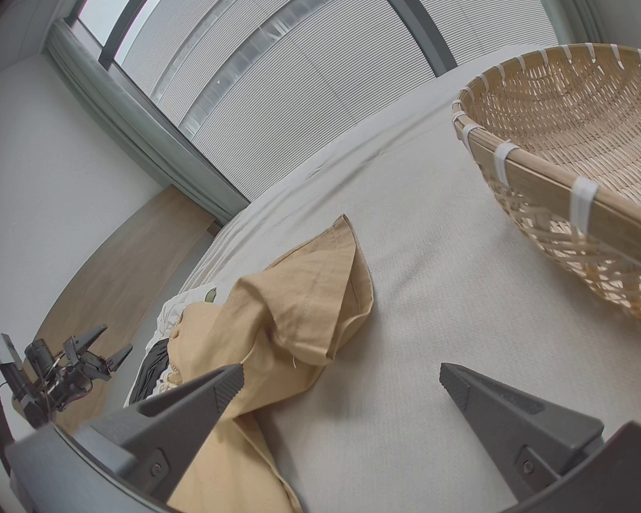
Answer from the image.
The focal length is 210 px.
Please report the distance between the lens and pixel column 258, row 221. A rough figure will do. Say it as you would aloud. six hundred ninety-six millimetres
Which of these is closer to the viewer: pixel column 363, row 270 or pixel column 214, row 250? pixel column 363, row 270
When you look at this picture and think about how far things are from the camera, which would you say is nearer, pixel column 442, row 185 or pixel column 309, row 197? pixel column 442, row 185
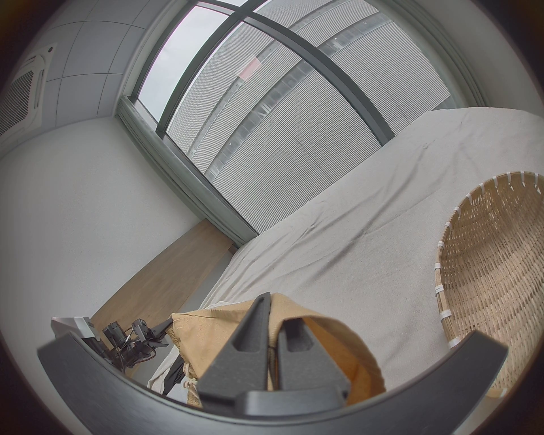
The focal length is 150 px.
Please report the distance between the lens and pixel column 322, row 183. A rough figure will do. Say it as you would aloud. one thousand seventy-five millimetres
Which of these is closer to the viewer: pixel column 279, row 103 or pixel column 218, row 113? pixel column 279, row 103
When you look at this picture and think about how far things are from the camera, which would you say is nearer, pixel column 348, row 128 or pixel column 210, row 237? pixel column 348, row 128
